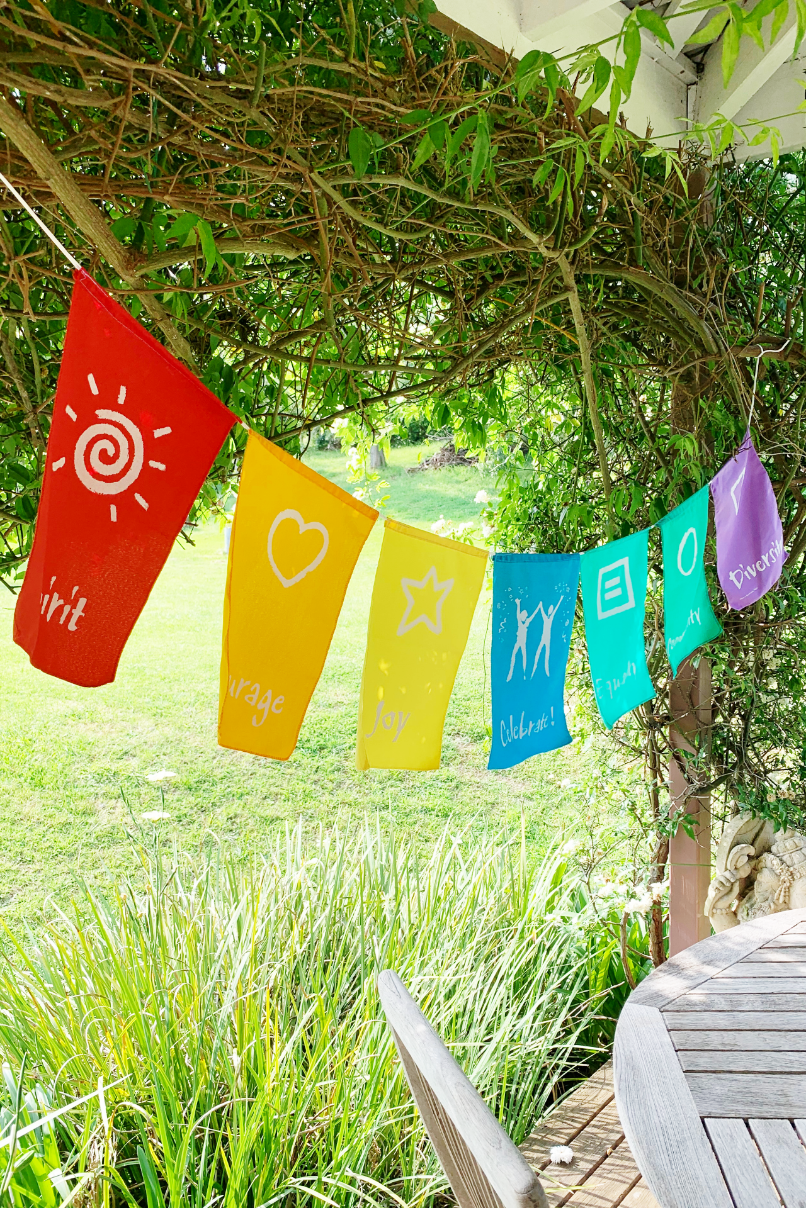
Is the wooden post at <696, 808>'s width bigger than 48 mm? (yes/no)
Yes
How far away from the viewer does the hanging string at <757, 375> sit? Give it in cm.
Roughly 263.7 cm.
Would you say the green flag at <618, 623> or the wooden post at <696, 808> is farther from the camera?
The more distant is the wooden post.
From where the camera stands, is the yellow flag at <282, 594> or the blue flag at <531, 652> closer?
Should be the yellow flag.
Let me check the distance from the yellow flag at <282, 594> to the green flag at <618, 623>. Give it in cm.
Around 89.9 cm.
